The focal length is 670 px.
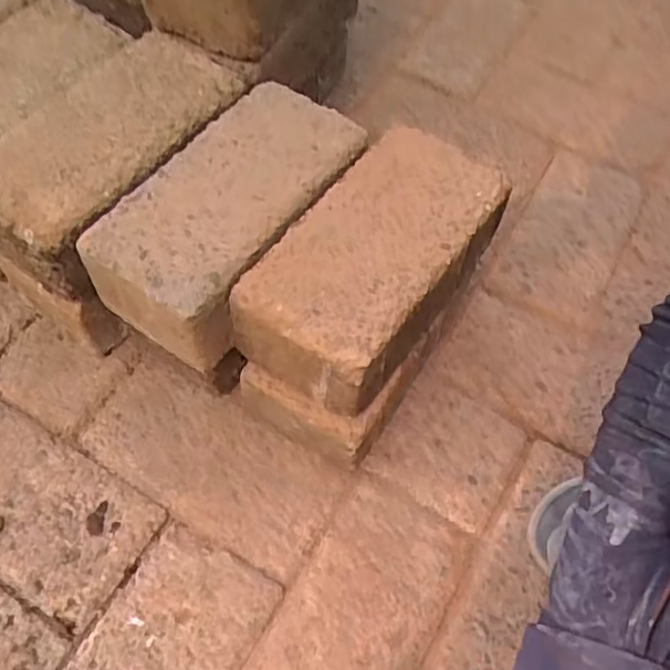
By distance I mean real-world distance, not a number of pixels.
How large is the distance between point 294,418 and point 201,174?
0.19 meters

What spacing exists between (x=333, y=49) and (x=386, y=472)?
459mm

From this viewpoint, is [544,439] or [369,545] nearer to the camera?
[369,545]

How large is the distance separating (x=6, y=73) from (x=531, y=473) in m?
0.52

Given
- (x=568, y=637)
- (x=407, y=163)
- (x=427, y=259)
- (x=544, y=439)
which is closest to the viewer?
(x=568, y=637)

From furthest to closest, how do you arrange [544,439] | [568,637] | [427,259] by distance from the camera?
1. [544,439]
2. [427,259]
3. [568,637]

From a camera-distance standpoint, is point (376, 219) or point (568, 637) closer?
point (568, 637)

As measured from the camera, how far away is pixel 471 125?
782mm

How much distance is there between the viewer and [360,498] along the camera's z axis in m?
0.53

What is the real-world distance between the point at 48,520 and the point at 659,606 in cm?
42.1

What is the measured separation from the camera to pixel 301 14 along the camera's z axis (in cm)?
58.9

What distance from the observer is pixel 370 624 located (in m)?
0.48

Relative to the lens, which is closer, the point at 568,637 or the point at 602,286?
the point at 568,637

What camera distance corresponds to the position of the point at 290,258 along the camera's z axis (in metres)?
0.44

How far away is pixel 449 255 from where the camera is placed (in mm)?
448

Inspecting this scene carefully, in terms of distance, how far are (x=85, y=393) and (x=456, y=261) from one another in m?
0.33

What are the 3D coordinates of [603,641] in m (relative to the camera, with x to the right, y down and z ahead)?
(0.115, 0.132, 0.287)

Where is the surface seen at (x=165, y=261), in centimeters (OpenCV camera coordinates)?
(-11.1, -4.8, 43.6)

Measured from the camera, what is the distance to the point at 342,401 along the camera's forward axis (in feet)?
1.42

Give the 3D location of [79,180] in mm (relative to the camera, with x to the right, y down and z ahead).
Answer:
(-177, -107, 461)

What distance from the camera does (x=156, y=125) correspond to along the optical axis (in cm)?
49.3

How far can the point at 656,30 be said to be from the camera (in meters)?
0.80

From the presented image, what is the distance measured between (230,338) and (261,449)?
0.11 meters
